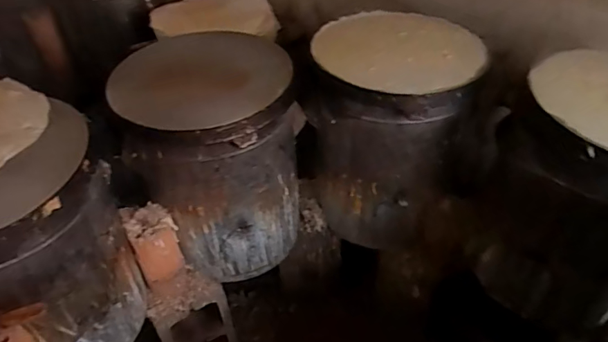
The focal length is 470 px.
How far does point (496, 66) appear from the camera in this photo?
141.5cm

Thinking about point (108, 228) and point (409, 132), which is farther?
point (409, 132)

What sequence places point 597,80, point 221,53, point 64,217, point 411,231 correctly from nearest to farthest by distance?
point 64,217 → point 597,80 → point 221,53 → point 411,231

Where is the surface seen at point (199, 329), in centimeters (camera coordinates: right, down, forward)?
(-29.6, 44.8, 132.6)

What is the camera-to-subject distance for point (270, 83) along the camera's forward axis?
3.126 feet

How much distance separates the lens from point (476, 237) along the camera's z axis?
1135 millimetres

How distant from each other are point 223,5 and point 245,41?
0.60 meters

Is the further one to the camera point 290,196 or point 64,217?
point 290,196

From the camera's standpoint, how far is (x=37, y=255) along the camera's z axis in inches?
31.08

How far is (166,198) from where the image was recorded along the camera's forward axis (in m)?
1.05

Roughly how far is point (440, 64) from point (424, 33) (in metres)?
0.15

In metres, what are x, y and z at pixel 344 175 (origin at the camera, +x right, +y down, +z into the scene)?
(0.099, 0.011, 1.162)

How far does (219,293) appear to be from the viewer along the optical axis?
123.4cm

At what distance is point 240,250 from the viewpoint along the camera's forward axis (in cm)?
114.1

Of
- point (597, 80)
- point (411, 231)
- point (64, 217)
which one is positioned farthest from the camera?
point (411, 231)

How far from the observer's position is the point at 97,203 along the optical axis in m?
0.89

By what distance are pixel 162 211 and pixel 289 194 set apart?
307 millimetres

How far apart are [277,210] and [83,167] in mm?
444

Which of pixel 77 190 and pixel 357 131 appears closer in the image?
pixel 77 190

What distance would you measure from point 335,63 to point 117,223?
23.46 inches

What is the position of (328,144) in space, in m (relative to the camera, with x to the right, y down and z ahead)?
(0.059, -0.065, 1.142)

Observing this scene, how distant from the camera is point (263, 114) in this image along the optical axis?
92.1 centimetres

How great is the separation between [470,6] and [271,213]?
87.5 centimetres
